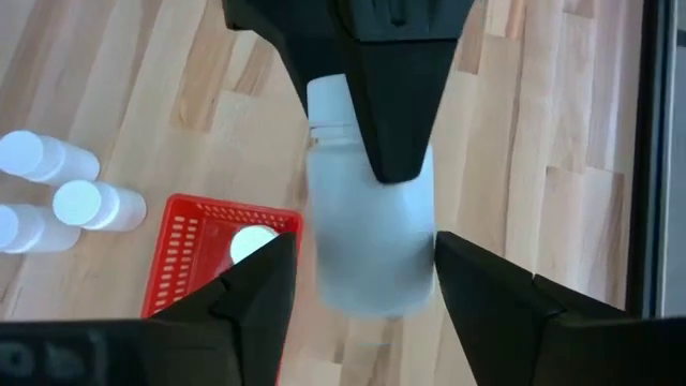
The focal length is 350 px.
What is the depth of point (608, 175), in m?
0.37
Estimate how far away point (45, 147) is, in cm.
27.5
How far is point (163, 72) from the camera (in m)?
0.36
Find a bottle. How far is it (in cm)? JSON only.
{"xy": [369, 232], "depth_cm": 10.6}
